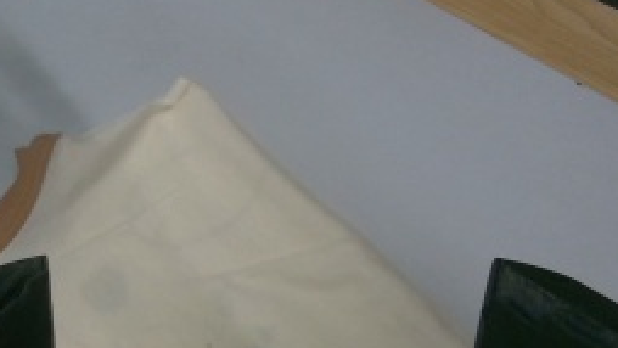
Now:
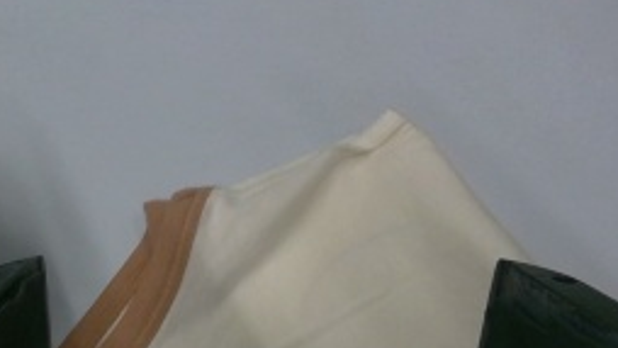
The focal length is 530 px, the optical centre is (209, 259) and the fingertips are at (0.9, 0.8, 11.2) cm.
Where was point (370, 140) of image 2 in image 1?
[171, 98]
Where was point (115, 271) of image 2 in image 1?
out of view
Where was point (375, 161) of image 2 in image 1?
[177, 112]
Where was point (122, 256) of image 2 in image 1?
[0, 191]
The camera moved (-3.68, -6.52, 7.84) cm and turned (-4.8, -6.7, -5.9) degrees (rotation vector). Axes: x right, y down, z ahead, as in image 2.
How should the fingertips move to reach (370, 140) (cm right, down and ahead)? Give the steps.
Same point in image 1: (171, 98)
Lens distortion: small
With the camera's turn undone = (171, 98) rotated by (4.8, 6.7, 5.9) degrees = (252, 48)
Parallax in x = 252 - 370 = -118 px
Pixels from centre = 252 - 209 = 43 px
Depth = (focal length × move right - pixels from centre × move ahead) / parallax = (530 × (-3.68) - 43 × 7.84) / (-118) = (-1950.4 - 337.12) / (-118) = -2287.52 / (-118) = 19.4 cm
Right of the camera = (x - centre x) × depth / focal length = (370 - 209) × 19.4 / 530 = 5.9 cm
Down from the camera = (y - centre y) × depth / focal length = (140 - 259) × 19.4 / 530 = -4.4 cm
From the fingertips = (right, down, depth) - fingertips = (5.9, -4.4, 19.4) - (0.9, 0.8, 11.2) = (5.0, -5.2, 8.2) cm
Would the fingertips close on that exact spot? no
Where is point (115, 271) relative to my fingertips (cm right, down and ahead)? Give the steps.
Same point in image 1: out of view, so can't triangulate
Depth ≈ 18.9 cm
Right of the camera = (x - centre x) × depth / focal length = (115 - 209) × 18.9 / 530 = -3.4 cm
Down from the camera = (y - centre y) × depth / focal length = (271 - 259) × 18.9 / 530 = 0.4 cm
From the fingertips = (right, down, depth) - fingertips = (-3.4, 0.4, 18.9) - (0.9, 0.8, 11.2) = (-4.3, -0.4, 7.7) cm
Would the fingertips close on that exact spot? no
